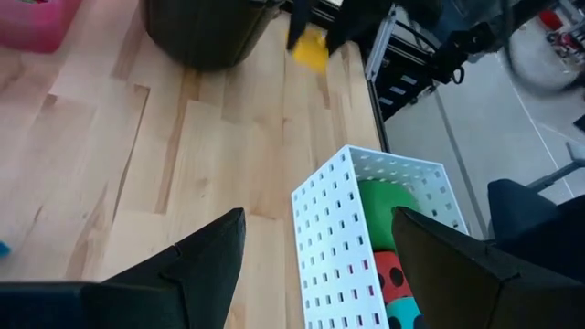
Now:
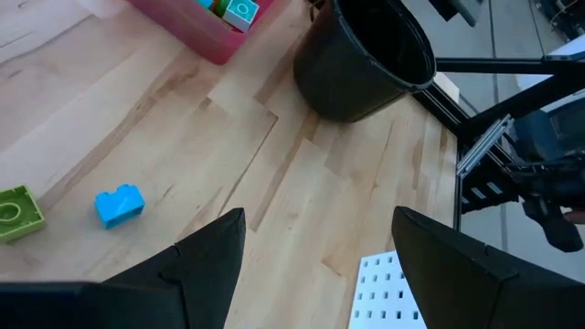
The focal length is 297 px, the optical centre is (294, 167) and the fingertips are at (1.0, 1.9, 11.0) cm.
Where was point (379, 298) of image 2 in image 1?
[313, 223]
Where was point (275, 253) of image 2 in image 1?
[195, 225]
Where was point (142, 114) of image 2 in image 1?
out of view
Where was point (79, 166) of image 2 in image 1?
out of view
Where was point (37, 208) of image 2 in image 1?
out of view
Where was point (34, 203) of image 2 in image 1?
out of view
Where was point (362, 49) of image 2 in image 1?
out of view
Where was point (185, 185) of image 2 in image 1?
[58, 200]
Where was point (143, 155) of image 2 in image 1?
out of view
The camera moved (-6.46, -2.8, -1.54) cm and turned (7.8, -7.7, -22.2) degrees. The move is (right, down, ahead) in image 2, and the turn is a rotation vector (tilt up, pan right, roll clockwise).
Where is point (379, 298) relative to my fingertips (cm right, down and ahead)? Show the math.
In image 1: (313, 223)
Lens distortion: small
Corrected for the turn = (313, 223) rotated by (-7.8, 7.7, 22.2) degrees = (322, 277)
Shift in x = 322 - 379 = -57 px
Pixels from centre = 322 - 294 = 28 px
Depth = (focal length * move right - pixels from centre * move ahead) / shift = (297 * (-6.46) - 28 * (-1.54)) / (-57) = (-1918.62 - (-43.12)) / (-57) = -1875.5 / (-57) = 32.9 cm
Right of the camera ≈ 9.5 cm
Down from the camera ≈ 14.7 cm
From the fingertips = (right, down, depth) - fingertips = (9.5, 14.7, 32.9) - (1.0, 1.9, 11.0) = (8.5, 12.8, 21.9) cm
Between the fingers? no
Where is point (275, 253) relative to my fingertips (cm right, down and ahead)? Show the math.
In image 1: (195, 225)
Lens distortion: small
Corrected for the turn = (195, 225) rotated by (-7.8, 7.7, 22.2) degrees = (213, 230)
Shift in x = 213 - 275 = -62 px
Pixels from centre = 213 - 294 = -81 px
Depth = (focal length * move right - pixels from centre * move ahead) / shift = (297 * (-6.46) - (-81) * (-1.54)) / (-62) = (-1918.62 - 124.74) / (-62) = -2043.36 / (-62) = 33.0 cm
Right of the camera = (x - centre x) * depth / focal length = (275 - 294) * 33.0 / 297 = -2.1 cm
Down from the camera = (y - centre y) * depth / focal length = (253 - 167) * 33.0 / 297 = 9.6 cm
From the fingertips = (right, down, depth) - fingertips = (-2.1, 9.6, 33.0) - (1.0, 1.9, 11.0) = (-3.1, 7.7, 22.0) cm
Between the fingers? no
